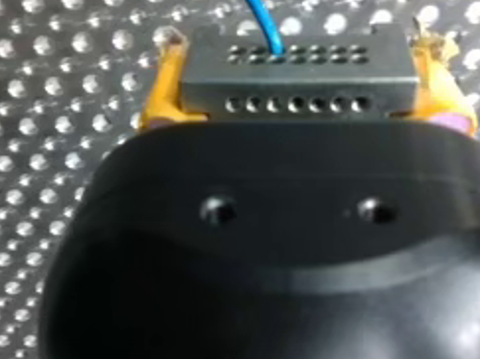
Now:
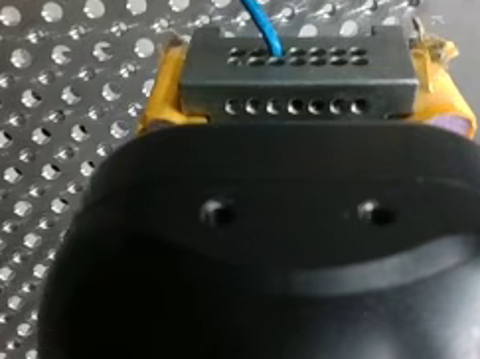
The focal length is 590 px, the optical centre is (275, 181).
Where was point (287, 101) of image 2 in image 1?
moved
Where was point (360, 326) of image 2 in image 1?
moved
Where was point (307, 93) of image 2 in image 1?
moved
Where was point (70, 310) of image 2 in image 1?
on the gripper
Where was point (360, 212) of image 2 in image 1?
on the gripper
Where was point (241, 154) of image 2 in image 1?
on the gripper
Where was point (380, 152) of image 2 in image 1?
on the gripper
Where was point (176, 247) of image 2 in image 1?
on the gripper
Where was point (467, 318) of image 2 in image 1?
moved
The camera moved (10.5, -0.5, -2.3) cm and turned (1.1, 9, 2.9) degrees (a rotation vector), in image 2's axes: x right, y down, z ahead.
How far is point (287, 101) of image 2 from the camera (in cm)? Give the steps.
In image 1: it moved, so can't triangulate
Depth by eye ~ 12.3 cm
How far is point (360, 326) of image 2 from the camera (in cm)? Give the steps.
In image 1: it moved, so can't triangulate
Depth by eye ~ 6.5 cm
